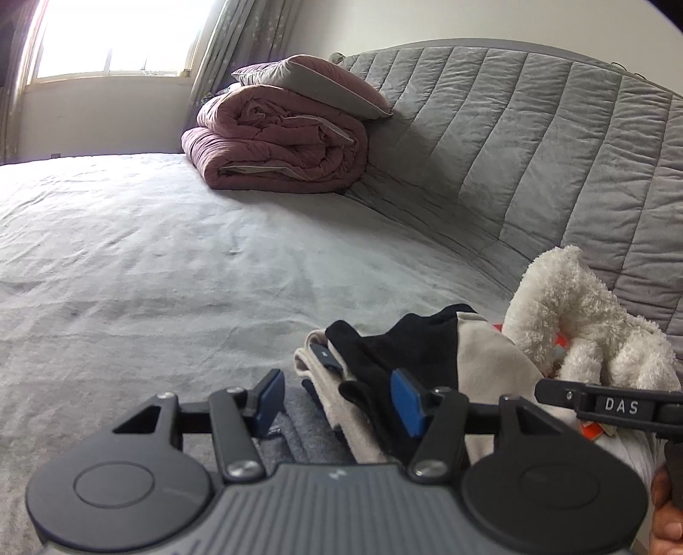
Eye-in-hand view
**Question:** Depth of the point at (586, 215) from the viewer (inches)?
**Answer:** It's 18.4 in away.

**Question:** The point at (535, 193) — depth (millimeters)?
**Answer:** Approximately 558 mm.

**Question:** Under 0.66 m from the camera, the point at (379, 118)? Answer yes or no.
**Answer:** No.

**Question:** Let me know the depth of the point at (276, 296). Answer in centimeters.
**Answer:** Approximately 38.1 cm.

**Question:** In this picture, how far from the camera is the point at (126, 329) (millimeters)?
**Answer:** 262 mm from the camera.

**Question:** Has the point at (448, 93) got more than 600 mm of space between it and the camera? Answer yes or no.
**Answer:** Yes.

